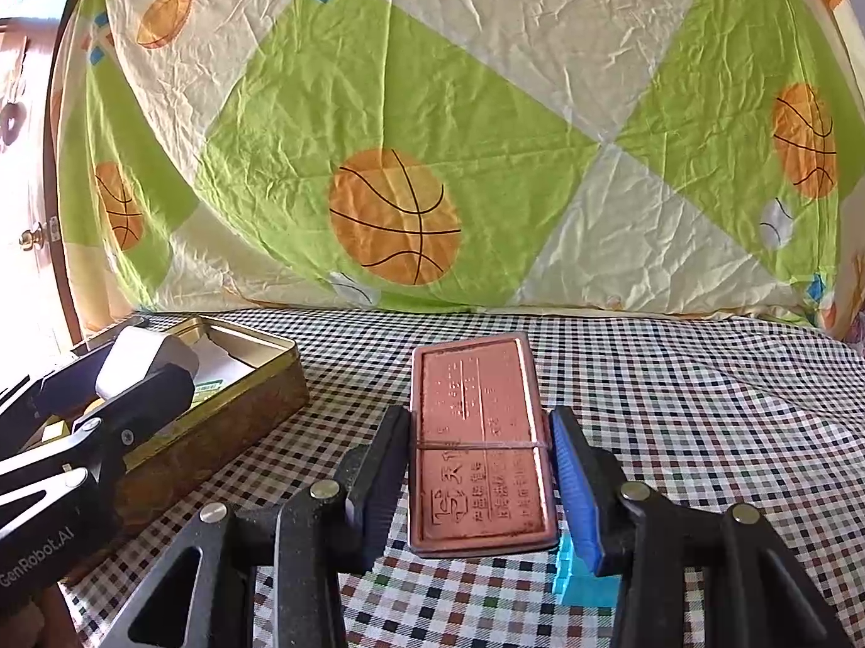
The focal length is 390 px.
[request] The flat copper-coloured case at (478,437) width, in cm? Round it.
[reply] It's about 4 cm across.
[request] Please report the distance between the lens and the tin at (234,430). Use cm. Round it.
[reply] Depth: 23 cm.
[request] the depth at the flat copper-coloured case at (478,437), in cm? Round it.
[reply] 11 cm or so.
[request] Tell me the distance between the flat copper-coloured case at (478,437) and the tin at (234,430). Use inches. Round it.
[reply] Best guess: 9 in.
